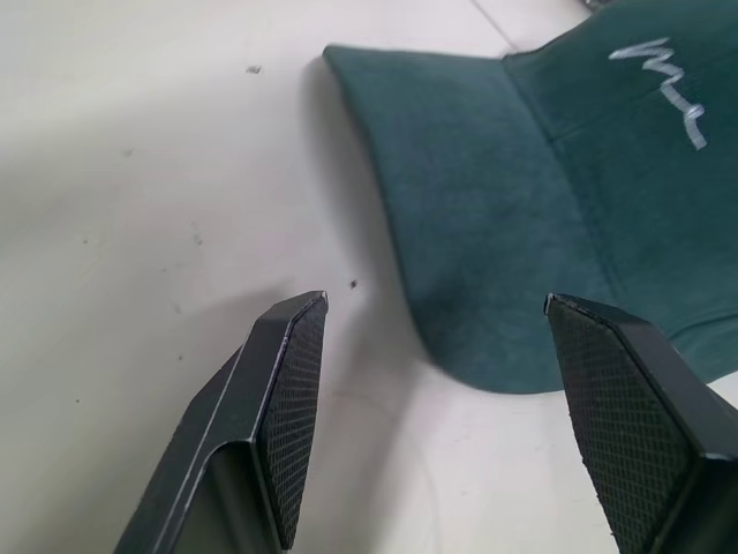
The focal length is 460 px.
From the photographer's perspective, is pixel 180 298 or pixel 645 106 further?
pixel 645 106

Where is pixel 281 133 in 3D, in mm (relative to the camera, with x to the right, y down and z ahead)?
(-28, -50, 157)

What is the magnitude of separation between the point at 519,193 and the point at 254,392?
13.2cm

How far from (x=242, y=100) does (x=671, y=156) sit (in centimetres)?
15.2

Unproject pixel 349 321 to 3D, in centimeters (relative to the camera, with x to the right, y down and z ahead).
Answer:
(-0.4, 1.3, 13.3)

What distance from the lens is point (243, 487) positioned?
0.06m

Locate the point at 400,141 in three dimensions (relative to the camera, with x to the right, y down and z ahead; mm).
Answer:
(12, -45, 150)

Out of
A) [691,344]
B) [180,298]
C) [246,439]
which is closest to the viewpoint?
[246,439]

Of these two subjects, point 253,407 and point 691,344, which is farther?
point 691,344

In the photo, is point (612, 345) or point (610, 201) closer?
point (612, 345)

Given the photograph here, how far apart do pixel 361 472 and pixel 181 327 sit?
0.190 ft

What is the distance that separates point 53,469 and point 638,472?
0.329ft

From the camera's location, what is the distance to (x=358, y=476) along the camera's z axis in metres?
0.11

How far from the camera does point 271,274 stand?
12.9 centimetres

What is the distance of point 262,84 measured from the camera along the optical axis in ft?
0.54

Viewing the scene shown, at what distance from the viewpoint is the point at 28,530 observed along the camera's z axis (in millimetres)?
79

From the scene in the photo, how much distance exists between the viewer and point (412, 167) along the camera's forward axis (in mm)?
150

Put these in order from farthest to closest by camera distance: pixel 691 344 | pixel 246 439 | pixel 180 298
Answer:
pixel 691 344, pixel 180 298, pixel 246 439

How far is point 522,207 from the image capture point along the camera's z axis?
0.16 m

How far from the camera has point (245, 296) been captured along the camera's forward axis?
123mm

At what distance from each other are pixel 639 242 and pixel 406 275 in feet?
0.30

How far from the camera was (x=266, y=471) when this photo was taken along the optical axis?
0.202 ft
